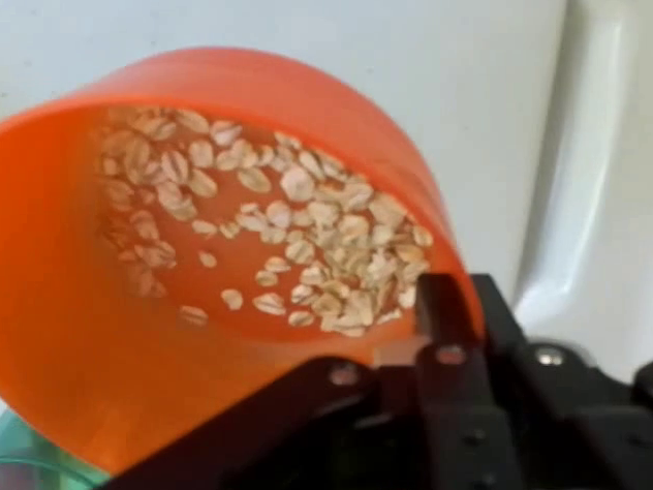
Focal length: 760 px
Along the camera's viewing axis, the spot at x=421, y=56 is 30.8 cm out.
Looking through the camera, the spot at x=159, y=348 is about 20.5 cm away.
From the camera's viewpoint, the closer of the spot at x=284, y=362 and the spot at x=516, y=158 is the spot at x=284, y=362.
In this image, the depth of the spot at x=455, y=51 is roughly 30.8 cm.
